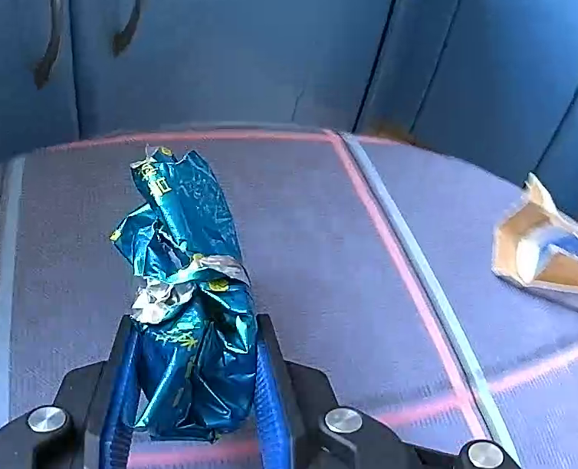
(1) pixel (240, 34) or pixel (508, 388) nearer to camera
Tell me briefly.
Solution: Pixel (508, 388) is closer.
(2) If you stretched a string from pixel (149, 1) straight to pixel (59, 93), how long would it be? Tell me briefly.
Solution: I get 9.2 cm.
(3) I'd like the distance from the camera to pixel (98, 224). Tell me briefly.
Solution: Estimated at 18.2 cm.
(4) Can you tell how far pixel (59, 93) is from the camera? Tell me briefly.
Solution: It's 26.3 cm away.
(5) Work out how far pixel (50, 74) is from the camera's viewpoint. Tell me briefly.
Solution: About 24.9 cm.
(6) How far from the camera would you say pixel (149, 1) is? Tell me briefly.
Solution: Approximately 29.0 cm.
